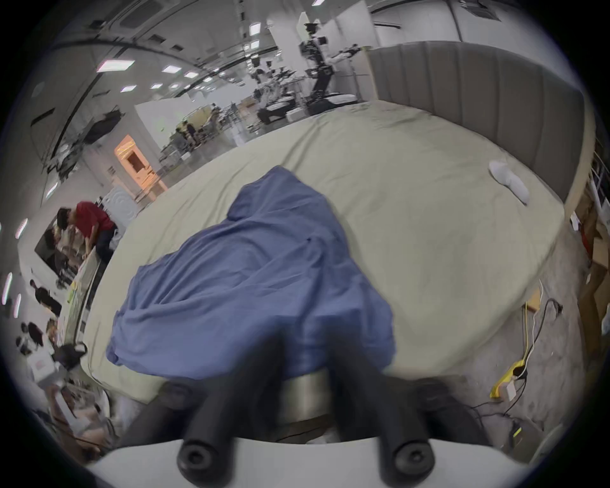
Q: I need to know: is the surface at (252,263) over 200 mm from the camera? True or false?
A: True.
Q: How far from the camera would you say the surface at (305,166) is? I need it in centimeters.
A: The distance from the camera to the surface at (305,166) is 46.2 cm.
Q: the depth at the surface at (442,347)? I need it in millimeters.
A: The camera sees the surface at (442,347) at a depth of 138 mm.
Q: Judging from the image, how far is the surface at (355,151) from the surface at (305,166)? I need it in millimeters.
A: The vector from the surface at (355,151) to the surface at (305,166) has a length of 148 mm.
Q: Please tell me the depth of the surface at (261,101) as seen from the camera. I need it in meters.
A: Looking through the camera, the surface at (261,101) is about 2.979 m away.
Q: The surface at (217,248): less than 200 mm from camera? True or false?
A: False.
